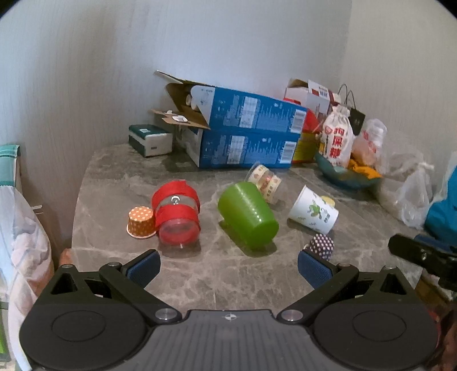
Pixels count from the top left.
<question>Give the true size of the green plastic cup at (x=247, y=217) along its longest axis. Measure in cm.</question>
<answer>approx. 10 centimeters</answer>
<question>Identify whichever of the white paper cup at (x=313, y=213) and the orange dotted cupcake cup at (x=141, y=222) lies farther from the camera.</question>
<answer>the white paper cup</answer>
<question>What's the green plastic cup at (x=247, y=217)'s width? Measure in cm.</question>
<answer>approx. 6 centimeters</answer>
<question>Which is nearer to us in this shot, the grey marble table at (x=200, y=274) or the purple dotted cupcake cup at (x=321, y=245)?</question>
<answer>the grey marble table</answer>
<question>Looking at this photo, what's the depth of the green plastic cup at (x=247, y=217)? Measure in cm.</question>
<answer>approx. 29 centimeters</answer>
